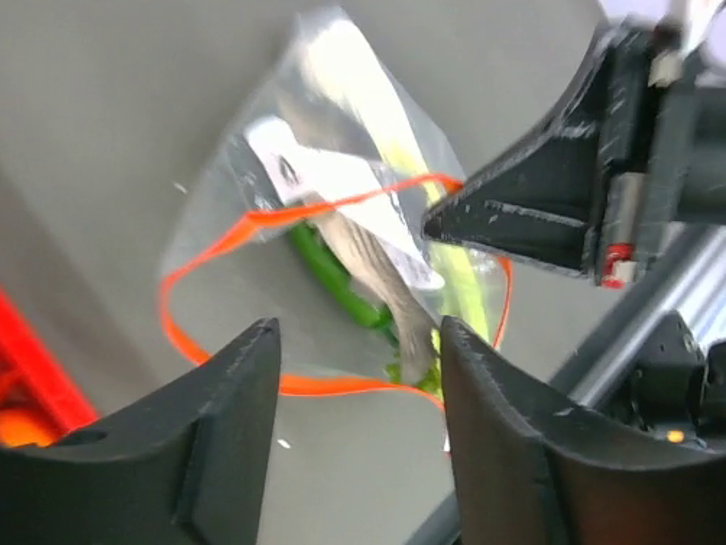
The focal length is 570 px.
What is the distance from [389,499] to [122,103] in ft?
1.098

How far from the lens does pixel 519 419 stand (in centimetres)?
8.2

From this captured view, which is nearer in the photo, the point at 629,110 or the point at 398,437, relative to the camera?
the point at 629,110

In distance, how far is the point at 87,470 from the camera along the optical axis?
0.047 m

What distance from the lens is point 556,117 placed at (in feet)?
0.738

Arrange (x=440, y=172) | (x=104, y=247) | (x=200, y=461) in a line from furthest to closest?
1. (x=440, y=172)
2. (x=104, y=247)
3. (x=200, y=461)

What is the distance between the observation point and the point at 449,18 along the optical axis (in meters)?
0.512

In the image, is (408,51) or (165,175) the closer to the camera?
(165,175)

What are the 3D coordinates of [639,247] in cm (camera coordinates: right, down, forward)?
(10.7, -1.0, 22.0)

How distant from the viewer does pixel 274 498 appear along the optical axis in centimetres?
37.8

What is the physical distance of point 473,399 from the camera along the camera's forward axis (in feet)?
0.335

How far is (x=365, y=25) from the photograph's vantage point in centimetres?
46.7

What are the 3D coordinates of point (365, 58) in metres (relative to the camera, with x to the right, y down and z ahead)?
(0.001, -0.151, 0.395)

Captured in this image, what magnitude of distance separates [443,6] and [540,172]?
1.097 ft

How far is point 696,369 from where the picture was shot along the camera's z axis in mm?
489

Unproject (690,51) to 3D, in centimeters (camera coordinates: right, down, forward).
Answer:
(11.4, -7.7, 19.4)

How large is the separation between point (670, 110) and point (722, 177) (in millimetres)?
36

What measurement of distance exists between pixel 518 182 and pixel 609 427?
0.604 ft

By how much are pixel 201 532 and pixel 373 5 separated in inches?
18.78

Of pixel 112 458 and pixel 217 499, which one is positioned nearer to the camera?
pixel 112 458

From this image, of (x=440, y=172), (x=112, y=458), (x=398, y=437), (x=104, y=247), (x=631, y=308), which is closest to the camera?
(x=112, y=458)

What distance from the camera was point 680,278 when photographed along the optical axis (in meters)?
0.618

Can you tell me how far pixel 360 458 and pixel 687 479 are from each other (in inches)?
15.33
